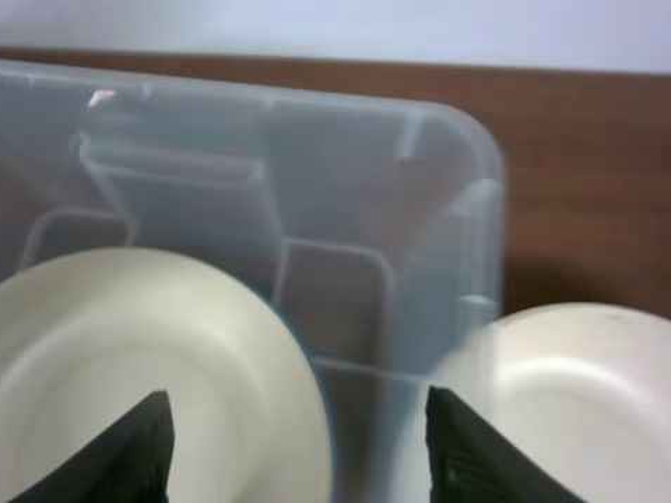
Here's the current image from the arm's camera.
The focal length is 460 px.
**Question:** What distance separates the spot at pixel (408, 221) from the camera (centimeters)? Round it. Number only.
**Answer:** 24

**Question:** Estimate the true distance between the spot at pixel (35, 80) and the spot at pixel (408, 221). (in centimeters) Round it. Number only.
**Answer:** 18

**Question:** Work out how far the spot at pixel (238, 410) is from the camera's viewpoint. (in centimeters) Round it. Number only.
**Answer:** 24

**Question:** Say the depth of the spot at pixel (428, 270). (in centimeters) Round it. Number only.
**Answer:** 21

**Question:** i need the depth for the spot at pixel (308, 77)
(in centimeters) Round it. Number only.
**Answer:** 34

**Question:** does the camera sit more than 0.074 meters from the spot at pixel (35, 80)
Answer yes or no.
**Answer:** Yes.

